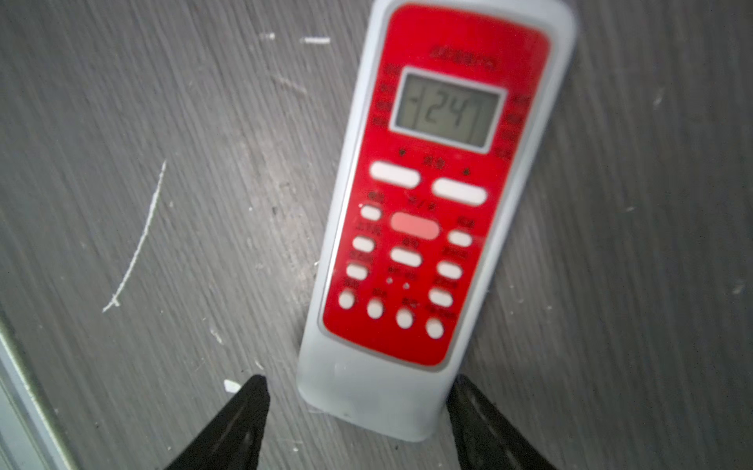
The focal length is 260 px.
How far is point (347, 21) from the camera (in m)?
0.09
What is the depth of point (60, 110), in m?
0.11
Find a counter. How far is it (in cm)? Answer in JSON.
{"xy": [142, 122], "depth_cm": 10.6}
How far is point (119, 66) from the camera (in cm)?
10.4
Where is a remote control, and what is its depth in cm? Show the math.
Location: (431, 227)
Edges: (334, 186), (509, 226)
Size in the image = √((509 − 334)² + (226 − 186)²) = 180 px
Physical size ≈ 5.5 cm
Depth = focal length × physical size ÷ size in the image = 260 × 5.5 ÷ 180 = 7.9 cm
